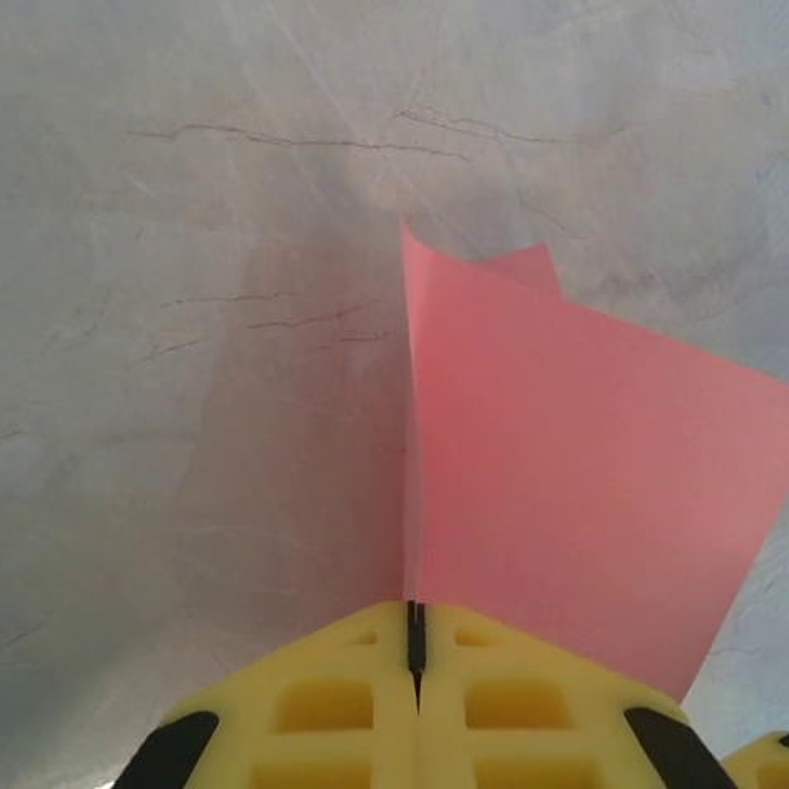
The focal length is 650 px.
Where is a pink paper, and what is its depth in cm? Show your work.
Pixel: (604, 469)
Edge pixels: (413, 391), (753, 556)
Apparent span = √((753 - 413)² + (556 - 391)²) = 378 px
Physical span ≈ 6.8 cm
Distance = focal length · physical span / apparent span = 650 · 6.8 / 378 = 11.7 cm
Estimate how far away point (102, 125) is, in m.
0.092
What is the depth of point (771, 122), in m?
0.265
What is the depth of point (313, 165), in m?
0.116
